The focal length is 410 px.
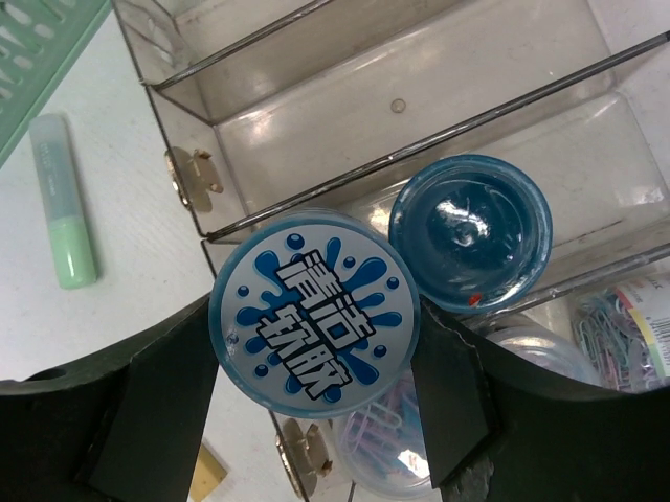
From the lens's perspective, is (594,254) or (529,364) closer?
(529,364)

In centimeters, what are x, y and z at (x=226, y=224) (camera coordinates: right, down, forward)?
(-5.9, -1.8, 22.2)

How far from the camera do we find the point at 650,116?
21.4 centimetres

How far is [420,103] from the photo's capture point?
0.235 m

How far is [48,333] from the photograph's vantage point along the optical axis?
0.286 m

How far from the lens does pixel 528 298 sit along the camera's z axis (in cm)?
17.1

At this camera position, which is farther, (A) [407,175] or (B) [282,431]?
(A) [407,175]

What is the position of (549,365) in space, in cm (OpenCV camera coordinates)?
(9.3, 4.7, 17.8)

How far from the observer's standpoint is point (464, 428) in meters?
0.084

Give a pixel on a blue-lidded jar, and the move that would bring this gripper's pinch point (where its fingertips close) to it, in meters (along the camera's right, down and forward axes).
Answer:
(314, 315), offset (0.000, 0.000, -0.031)

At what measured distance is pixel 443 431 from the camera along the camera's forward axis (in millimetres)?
101

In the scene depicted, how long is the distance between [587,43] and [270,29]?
0.554 ft

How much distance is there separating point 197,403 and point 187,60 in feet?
0.714

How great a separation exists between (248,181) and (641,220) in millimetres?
222

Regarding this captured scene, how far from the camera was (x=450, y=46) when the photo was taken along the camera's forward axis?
231 millimetres

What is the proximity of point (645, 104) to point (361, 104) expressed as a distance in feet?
0.495

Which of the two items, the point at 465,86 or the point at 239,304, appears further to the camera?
the point at 465,86

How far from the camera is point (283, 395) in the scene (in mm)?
122
